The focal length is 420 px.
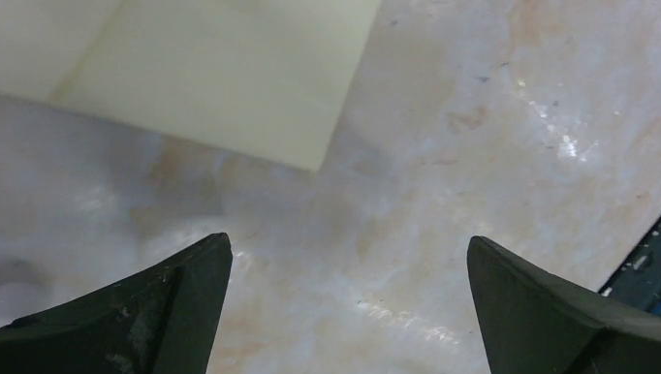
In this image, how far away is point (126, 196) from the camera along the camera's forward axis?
0.151 m

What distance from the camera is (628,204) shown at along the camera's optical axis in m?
0.244

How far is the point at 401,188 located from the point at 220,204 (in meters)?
0.078

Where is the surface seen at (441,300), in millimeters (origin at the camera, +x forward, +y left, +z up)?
(223, -60, -61)

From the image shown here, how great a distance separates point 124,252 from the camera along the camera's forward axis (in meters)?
0.158

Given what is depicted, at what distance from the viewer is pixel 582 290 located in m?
0.093

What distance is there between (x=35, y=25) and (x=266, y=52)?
6.7 cm

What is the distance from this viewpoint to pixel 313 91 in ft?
0.515

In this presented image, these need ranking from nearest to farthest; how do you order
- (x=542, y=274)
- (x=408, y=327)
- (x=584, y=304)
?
(x=584, y=304) → (x=542, y=274) → (x=408, y=327)

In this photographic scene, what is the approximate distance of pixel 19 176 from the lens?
13.8 centimetres

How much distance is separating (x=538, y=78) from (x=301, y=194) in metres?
0.120

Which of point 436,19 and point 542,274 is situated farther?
point 436,19

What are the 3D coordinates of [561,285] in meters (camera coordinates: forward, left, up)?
(0.094, -0.054, -0.023)

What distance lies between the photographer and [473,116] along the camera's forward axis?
0.184 m

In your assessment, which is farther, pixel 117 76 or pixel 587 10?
pixel 587 10

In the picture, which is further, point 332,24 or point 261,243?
point 261,243

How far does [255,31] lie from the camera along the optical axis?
143mm

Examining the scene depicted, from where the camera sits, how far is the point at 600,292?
0.882 feet

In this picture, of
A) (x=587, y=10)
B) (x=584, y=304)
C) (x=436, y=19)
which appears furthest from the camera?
(x=587, y=10)

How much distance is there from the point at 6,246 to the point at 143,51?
8.2 centimetres

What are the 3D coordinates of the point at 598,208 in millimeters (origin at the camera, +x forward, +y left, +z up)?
(235, -156, -13)

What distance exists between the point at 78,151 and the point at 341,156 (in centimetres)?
9.3

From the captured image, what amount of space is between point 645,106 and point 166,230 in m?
0.246
